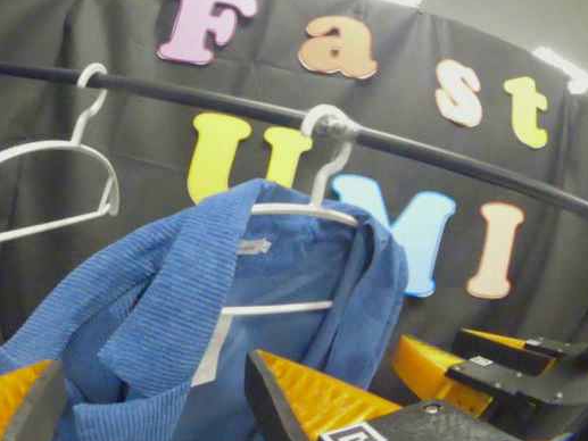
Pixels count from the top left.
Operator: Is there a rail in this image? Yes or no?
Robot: yes
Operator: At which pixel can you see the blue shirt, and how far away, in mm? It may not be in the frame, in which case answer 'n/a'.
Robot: (201, 329), 211 mm
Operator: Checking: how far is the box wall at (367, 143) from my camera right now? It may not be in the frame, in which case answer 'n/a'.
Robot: n/a
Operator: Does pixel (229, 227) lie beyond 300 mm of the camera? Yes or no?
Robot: no
